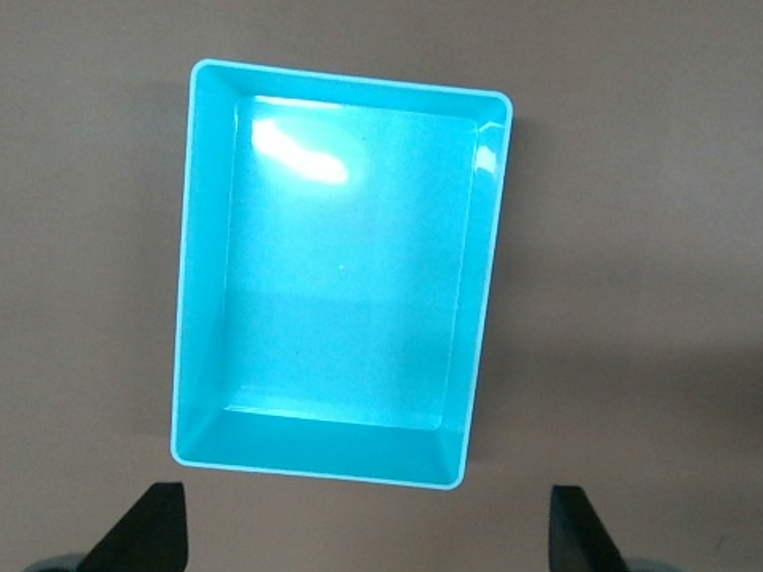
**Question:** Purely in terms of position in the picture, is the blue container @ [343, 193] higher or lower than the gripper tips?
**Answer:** higher

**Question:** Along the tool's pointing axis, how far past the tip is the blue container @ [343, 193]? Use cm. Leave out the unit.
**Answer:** 41.9

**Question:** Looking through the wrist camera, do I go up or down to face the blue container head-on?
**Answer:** up

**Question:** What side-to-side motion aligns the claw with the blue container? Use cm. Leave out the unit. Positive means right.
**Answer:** -4.9

